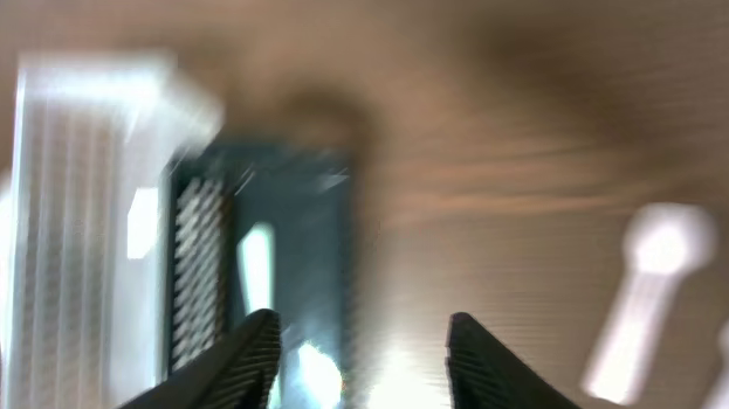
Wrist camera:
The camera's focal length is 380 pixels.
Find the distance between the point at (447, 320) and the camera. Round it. 13 inches.
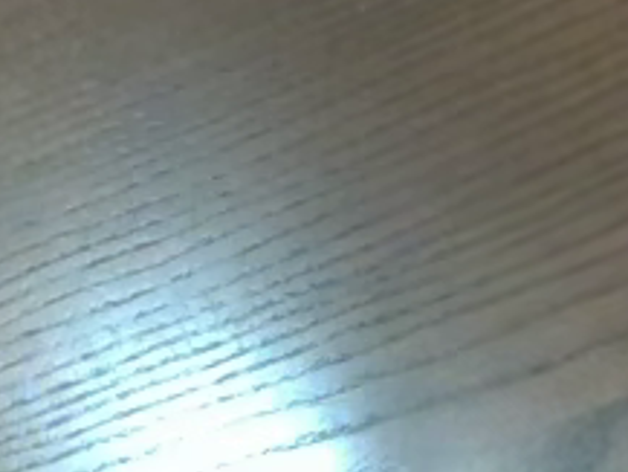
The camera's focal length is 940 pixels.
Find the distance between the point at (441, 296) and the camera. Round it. 10 inches.
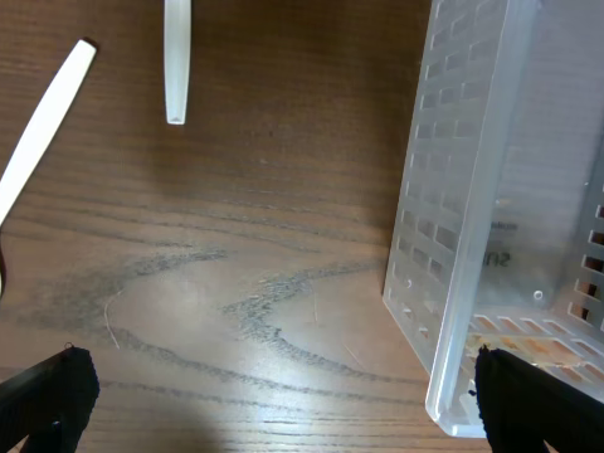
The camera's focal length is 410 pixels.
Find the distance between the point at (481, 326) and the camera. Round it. 8 inches.
